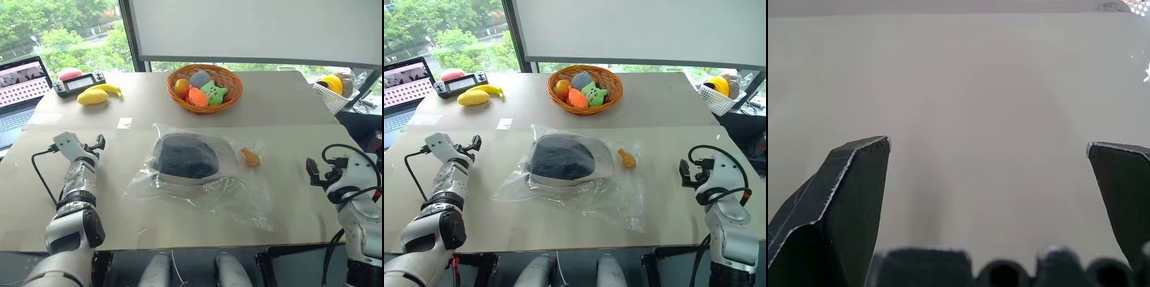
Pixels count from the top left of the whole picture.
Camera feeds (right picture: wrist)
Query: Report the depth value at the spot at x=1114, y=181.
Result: Approximately 88 mm.
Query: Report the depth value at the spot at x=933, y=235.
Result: Approximately 121 mm.
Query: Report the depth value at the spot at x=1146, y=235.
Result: Approximately 75 mm.
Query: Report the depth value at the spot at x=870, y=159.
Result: Approximately 84 mm.
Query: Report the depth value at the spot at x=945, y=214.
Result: Approximately 127 mm.
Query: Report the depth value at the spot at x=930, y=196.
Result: Approximately 131 mm.
